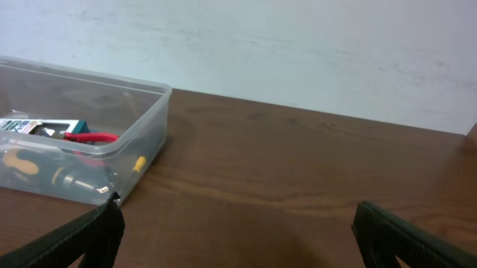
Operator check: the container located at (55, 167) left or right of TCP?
Left, as far as I can tell.
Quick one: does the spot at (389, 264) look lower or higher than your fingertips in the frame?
The spot at (389, 264) is lower in the frame.
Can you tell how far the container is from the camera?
About 25.2 centimetres.
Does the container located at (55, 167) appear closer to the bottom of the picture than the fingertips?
No.
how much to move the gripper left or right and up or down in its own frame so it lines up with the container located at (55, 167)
Shift 19.1 centimetres left and 6.7 centimetres down.
